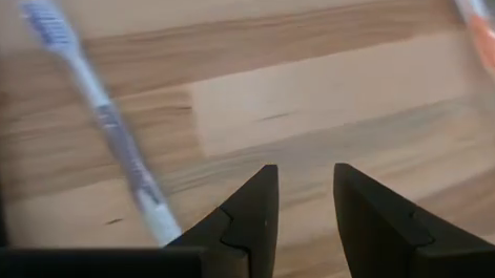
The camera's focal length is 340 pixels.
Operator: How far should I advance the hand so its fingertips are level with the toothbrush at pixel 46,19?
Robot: About 9.9 centimeters.
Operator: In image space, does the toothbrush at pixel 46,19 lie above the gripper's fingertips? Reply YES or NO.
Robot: YES.
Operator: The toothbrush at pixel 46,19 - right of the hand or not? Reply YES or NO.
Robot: NO.
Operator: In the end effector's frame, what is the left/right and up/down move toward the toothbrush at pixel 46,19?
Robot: 14.0 centimeters to the left, then 4.3 centimeters up.
